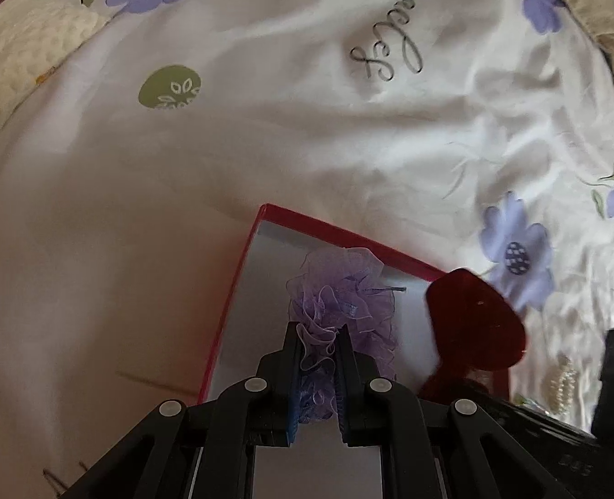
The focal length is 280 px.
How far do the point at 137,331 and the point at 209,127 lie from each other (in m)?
0.148

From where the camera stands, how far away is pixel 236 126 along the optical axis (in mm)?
192

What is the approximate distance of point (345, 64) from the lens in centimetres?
22.8

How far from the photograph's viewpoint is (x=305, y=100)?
8.43 inches

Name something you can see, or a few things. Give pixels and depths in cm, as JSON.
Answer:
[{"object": "frilly purple organza hair scrunchie", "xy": [343, 302], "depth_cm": 11.1}]

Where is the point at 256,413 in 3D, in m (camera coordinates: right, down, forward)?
(-0.014, 0.046, 0.068)

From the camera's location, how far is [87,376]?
0.101m

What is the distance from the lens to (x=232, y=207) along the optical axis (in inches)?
6.84

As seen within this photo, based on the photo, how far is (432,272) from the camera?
7.19 inches

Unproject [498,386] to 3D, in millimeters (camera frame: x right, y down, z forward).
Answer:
(148, 105, 160)

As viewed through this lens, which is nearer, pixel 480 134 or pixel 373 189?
pixel 373 189

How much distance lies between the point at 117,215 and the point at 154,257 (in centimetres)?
4.1

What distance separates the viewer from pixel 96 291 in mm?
123

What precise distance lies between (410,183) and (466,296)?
11.1 centimetres

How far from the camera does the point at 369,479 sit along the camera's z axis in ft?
0.386

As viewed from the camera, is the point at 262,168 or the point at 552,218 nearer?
the point at 262,168

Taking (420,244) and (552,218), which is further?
(552,218)

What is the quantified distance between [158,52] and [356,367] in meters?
0.301
